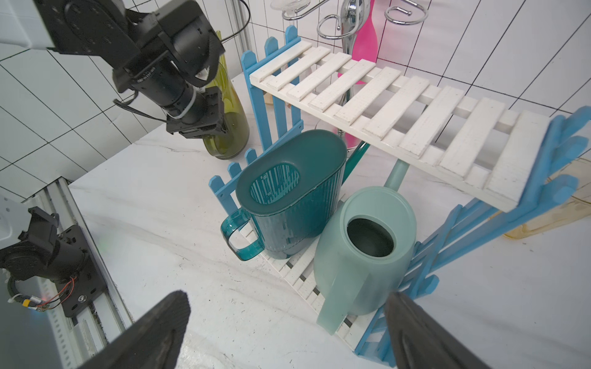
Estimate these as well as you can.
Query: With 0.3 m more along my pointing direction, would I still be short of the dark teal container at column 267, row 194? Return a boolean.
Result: False
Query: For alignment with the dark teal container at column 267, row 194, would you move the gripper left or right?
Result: Left.
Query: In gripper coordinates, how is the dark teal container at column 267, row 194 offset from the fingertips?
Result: 0.033 m to the left / 0.059 m down / 0.202 m forward.
